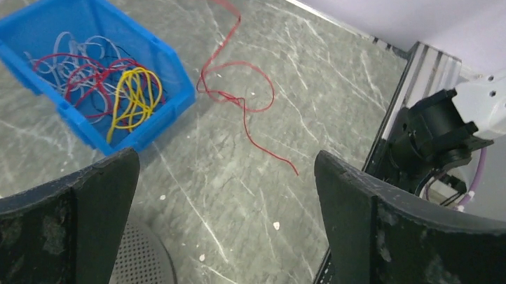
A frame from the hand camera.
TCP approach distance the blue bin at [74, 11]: 335 mm
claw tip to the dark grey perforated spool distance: 231 mm
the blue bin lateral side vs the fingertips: left
